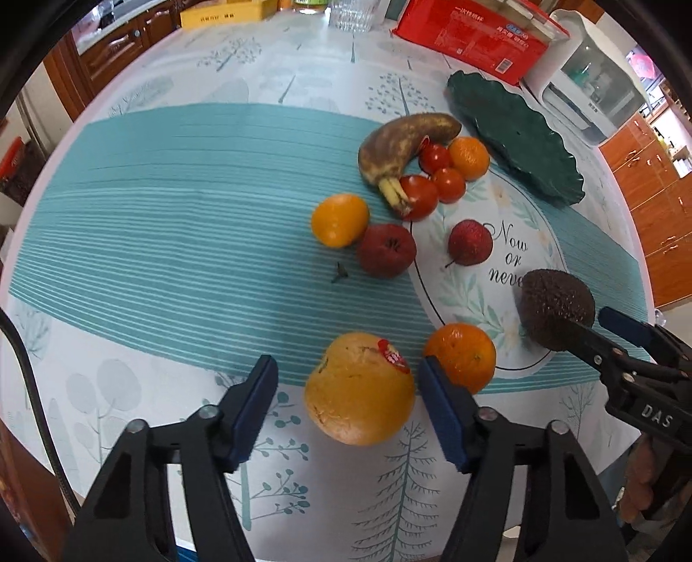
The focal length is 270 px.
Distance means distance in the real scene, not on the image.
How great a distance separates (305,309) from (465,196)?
0.166 metres

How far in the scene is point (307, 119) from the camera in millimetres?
198

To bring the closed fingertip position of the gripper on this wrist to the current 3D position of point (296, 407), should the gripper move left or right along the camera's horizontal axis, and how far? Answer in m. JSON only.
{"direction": "left", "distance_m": 0.027}

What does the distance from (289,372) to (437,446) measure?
108mm

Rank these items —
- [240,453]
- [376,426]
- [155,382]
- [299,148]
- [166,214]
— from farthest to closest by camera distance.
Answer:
[299,148] > [166,214] > [155,382] > [376,426] > [240,453]

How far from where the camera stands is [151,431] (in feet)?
0.201

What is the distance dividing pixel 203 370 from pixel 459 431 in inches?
5.29

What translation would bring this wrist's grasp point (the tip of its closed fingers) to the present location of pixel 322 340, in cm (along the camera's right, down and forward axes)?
(-1.3, -0.7, 2.2)

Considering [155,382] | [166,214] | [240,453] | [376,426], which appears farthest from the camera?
[166,214]

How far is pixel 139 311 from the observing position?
134 mm

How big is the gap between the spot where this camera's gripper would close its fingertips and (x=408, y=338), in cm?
5.1

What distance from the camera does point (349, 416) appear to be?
0.101 m

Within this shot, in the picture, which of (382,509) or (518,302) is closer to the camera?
(382,509)

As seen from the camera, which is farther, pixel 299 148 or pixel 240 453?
pixel 299 148

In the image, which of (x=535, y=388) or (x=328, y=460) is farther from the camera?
(x=535, y=388)

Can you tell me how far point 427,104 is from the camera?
24.0 cm

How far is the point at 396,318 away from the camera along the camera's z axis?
0.164m

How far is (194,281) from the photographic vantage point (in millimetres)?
147

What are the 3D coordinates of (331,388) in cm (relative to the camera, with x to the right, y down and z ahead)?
(-0.6, 4.0, 10.5)

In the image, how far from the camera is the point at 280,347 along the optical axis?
147 mm

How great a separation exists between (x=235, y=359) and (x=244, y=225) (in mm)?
85

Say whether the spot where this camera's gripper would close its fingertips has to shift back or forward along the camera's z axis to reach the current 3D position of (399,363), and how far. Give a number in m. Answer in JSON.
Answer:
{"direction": "back", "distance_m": 0.018}

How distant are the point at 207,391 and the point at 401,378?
108 mm

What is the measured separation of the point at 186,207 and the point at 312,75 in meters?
0.206

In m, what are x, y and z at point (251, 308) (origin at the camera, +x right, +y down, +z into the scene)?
(-0.055, 0.009, 0.150)

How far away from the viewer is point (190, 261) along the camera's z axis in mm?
149

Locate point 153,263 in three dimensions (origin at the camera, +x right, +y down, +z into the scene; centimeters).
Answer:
(-12.7, -2.0, 14.4)
